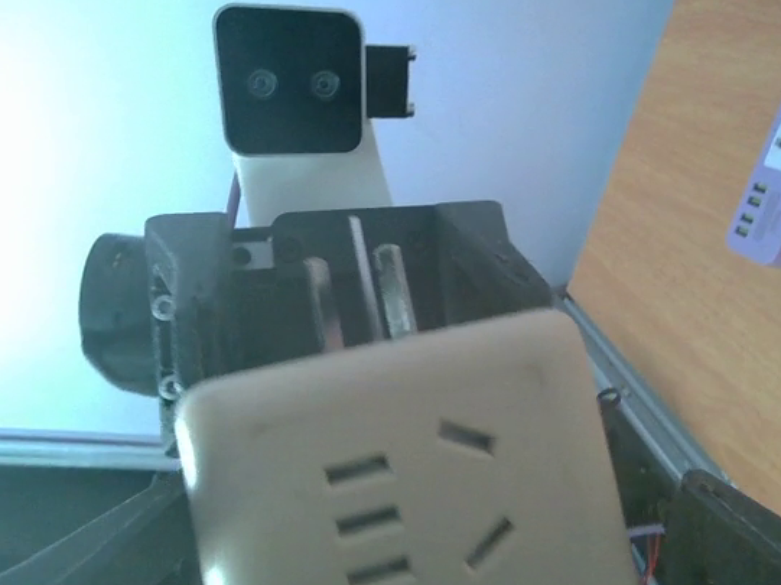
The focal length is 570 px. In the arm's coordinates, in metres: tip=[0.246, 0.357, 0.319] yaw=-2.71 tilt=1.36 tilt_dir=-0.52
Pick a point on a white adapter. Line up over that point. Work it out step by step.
White adapter: pixel (410, 491)
Spot straight below the gripper: right of the image
Error right in the image ≈ 0.023 m (measured parallel to the ground, though from here the point appears left of the landing spot)
Error up in the image ≈ -0.003 m
Image right, in the arm's axes = (cos(yaw), sin(yaw)) = (cos(-2.71), sin(-2.71)) = (-0.908, -0.418)
Image up, in the arm's axes = (-sin(yaw), cos(yaw)) = (0.418, -0.908)
Move = error right * image right + error up * image up = 0.023 * (-0.908, -0.418) + (-0.003) * (0.418, -0.908) = (-0.022, -0.007) m
Target = tip + move = (0.246, 0.357) + (-0.022, -0.007) = (0.224, 0.350) m
Distance to move = sqrt((-0.022)^2 + (-0.007)^2) = 0.023 m
Lined up before the move (within 0.02 m)? 0.023 >= 0.02, so no
